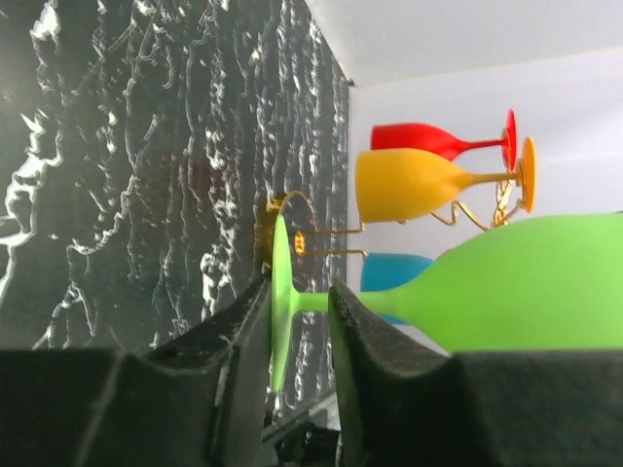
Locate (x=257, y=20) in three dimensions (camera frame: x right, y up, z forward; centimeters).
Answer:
(-6.3, 29.0, 51.0)

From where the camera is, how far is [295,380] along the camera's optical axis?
0.591 metres

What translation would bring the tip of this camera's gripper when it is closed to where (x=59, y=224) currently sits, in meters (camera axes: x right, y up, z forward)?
(-0.158, 0.027, 0.098)

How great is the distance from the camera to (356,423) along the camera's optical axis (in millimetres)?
64

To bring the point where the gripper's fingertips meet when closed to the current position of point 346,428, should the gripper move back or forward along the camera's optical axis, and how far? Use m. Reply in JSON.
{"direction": "back", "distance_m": 0.069}

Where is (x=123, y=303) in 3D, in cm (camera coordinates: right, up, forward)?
(-13.9, -5.1, 29.2)

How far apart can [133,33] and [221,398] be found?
340mm

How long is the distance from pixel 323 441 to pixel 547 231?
1.807 feet

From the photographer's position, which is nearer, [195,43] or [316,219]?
[195,43]

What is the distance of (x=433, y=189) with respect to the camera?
383 millimetres

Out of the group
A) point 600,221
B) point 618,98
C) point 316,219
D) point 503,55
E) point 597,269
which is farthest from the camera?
point 503,55

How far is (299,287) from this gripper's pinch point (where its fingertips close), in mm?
416

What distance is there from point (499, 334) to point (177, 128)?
0.321m

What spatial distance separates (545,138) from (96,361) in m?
0.976

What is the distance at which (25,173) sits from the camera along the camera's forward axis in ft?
0.746

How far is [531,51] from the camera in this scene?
0.842m

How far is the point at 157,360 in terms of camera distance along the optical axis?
70 mm

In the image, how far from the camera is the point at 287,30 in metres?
0.607

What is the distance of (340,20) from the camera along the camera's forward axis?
30.32 inches

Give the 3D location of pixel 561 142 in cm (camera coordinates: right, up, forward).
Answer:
(54.7, 20.0, 80.3)

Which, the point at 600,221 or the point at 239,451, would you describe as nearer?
the point at 239,451

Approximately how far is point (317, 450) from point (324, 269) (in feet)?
1.011

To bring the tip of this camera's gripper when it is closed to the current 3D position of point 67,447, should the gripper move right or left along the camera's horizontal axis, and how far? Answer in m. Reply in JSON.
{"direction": "left", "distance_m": 0.016}

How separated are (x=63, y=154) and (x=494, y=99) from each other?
2.963 feet

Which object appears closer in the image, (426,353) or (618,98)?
(426,353)

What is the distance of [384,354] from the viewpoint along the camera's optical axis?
0.241 feet

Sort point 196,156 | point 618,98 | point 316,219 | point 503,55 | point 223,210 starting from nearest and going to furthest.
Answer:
1. point 196,156
2. point 223,210
3. point 316,219
4. point 618,98
5. point 503,55
